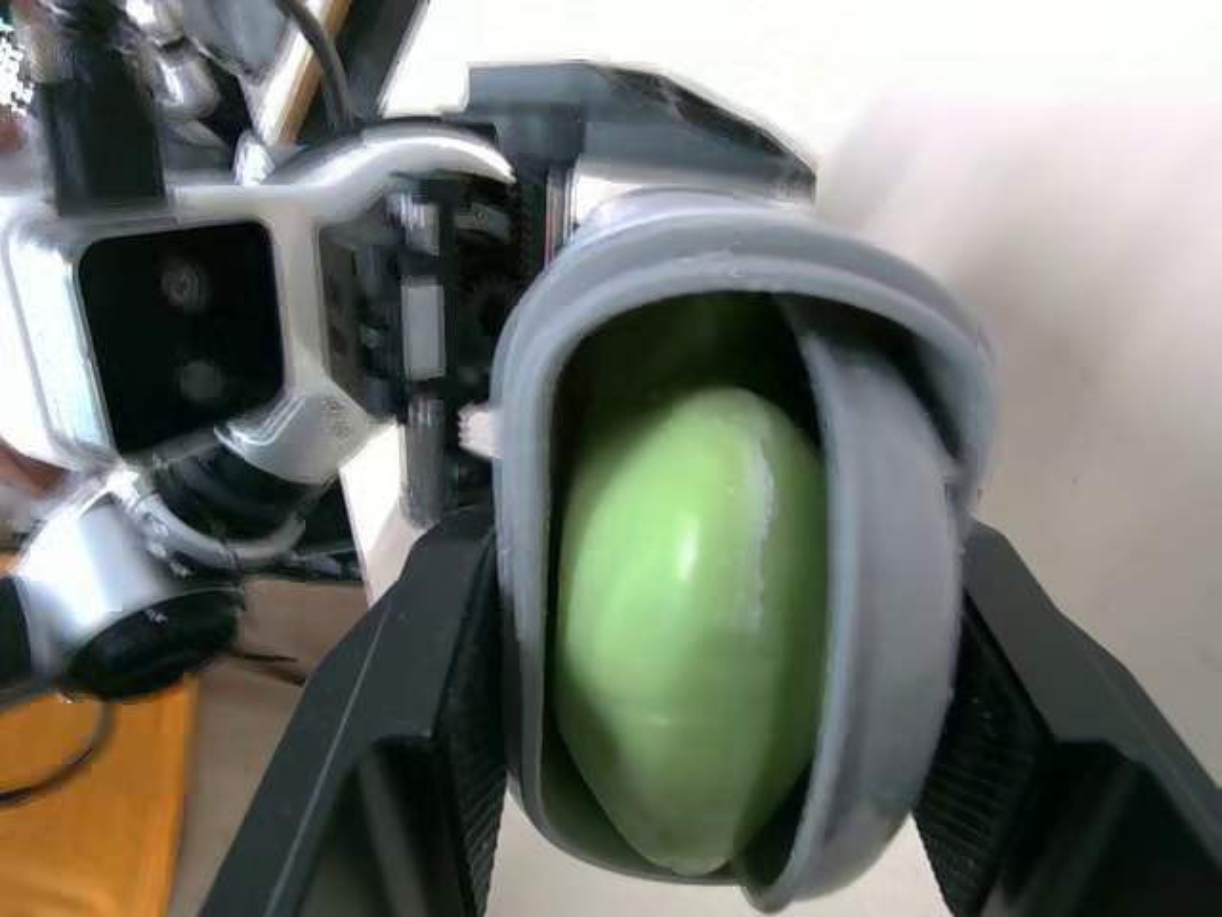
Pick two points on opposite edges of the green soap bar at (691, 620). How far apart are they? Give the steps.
Real size ≈ 4.3 cm
Edge pixels: (675, 869), (707, 391)
Size in the image = √((707 - 675)² + (869 - 391)²) = 479 px
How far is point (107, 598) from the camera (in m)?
0.277
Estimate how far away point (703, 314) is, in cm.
6.8
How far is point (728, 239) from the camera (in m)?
0.060
